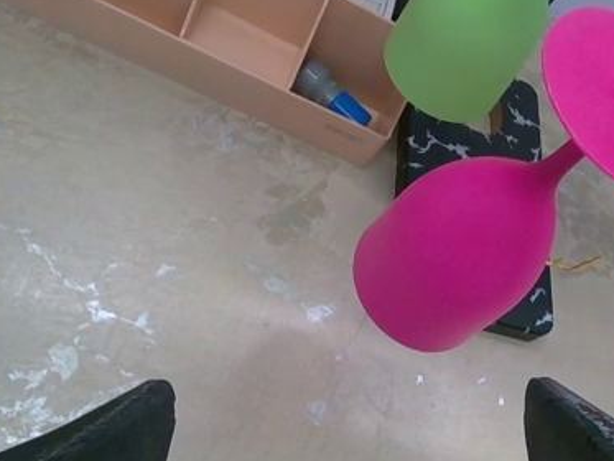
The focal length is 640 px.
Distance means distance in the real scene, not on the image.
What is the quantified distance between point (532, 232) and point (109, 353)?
0.847ft

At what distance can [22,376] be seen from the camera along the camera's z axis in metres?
0.370

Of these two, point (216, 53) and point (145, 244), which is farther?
point (216, 53)

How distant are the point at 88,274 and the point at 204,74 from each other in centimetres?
16.7

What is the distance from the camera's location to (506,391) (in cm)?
47.3

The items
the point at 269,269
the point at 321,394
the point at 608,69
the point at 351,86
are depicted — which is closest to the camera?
the point at 608,69

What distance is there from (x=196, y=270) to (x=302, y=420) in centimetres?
12.0

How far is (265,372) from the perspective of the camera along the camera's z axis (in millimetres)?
416

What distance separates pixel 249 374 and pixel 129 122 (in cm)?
19.4

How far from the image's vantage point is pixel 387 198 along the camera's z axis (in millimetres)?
515

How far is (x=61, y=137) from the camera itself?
0.443 metres

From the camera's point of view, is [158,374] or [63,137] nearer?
[158,374]

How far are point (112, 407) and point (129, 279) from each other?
301 mm

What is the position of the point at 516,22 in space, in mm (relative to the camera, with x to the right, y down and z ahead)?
(115, -114, 349)

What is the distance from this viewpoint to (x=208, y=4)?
498mm

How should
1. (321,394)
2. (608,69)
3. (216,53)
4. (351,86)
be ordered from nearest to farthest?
(608,69) → (321,394) → (216,53) → (351,86)

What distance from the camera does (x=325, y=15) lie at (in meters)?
0.480

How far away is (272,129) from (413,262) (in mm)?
249

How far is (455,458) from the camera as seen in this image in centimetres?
43.3

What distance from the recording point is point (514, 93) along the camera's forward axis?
60.0 cm

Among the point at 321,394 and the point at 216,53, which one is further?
the point at 216,53

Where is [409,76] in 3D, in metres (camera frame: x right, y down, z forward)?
(0.062, -0.093, 0.392)

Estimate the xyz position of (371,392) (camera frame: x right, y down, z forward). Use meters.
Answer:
(0.044, 0.112, 0.434)
